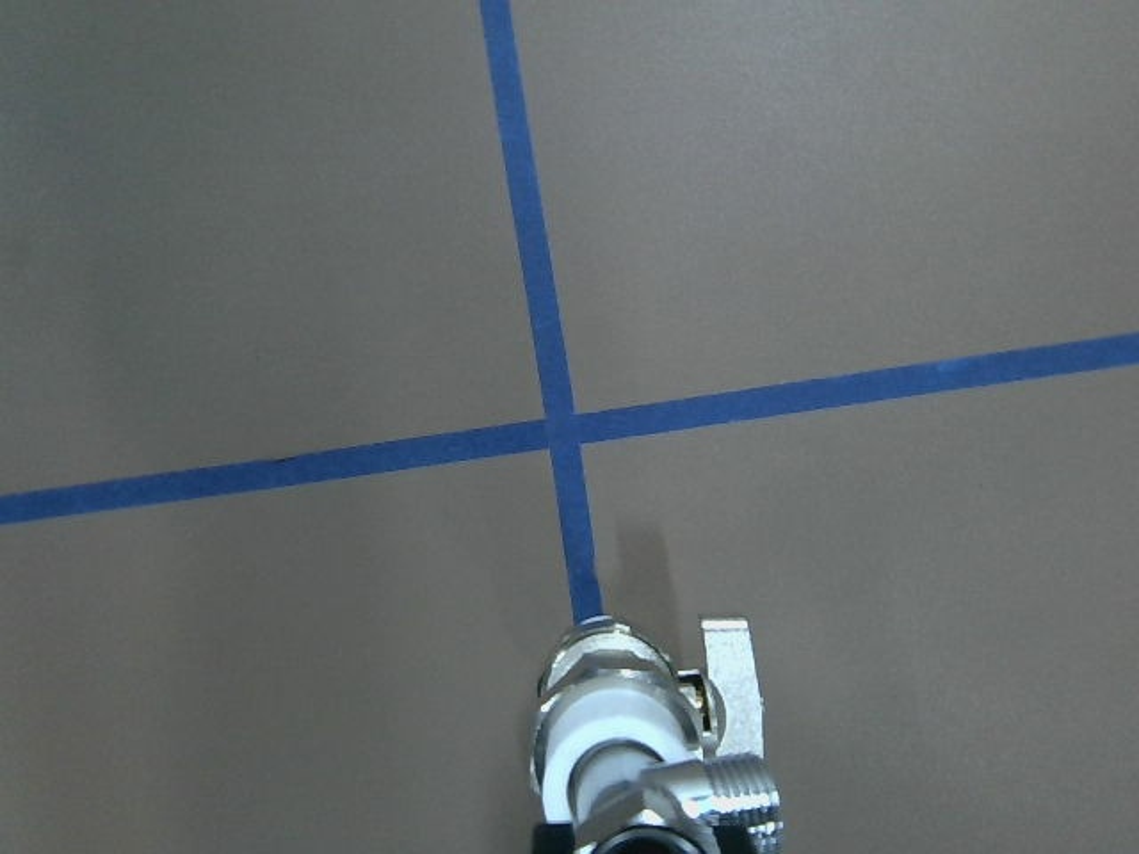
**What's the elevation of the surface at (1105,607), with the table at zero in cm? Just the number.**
0.0

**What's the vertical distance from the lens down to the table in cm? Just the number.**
27.0

